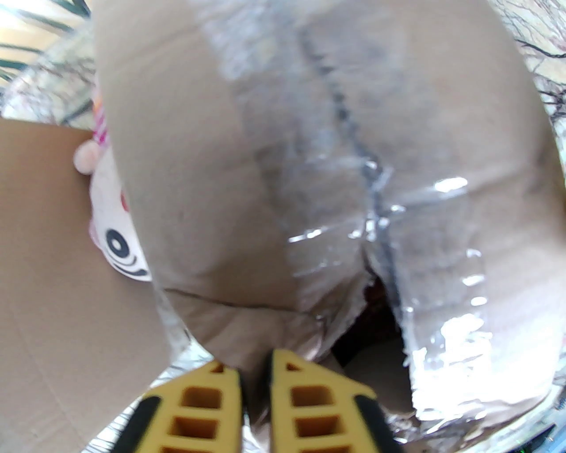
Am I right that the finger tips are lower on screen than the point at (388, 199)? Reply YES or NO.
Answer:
YES.
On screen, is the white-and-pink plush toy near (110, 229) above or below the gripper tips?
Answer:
Above.
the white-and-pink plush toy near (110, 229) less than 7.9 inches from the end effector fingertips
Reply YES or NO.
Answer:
YES.
